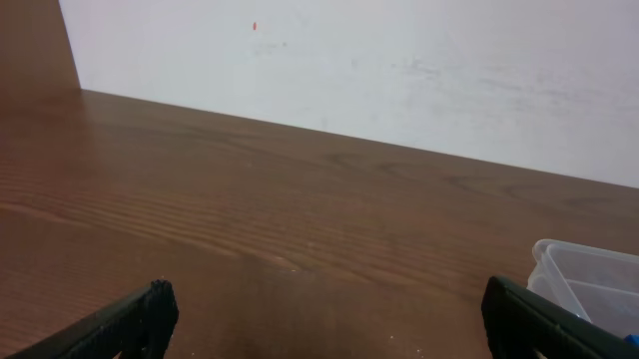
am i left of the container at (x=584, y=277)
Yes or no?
Yes.
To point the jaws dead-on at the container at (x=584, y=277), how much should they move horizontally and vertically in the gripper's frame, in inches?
right: 8.3; down: 4.4
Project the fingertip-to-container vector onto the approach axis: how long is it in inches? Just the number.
4.9
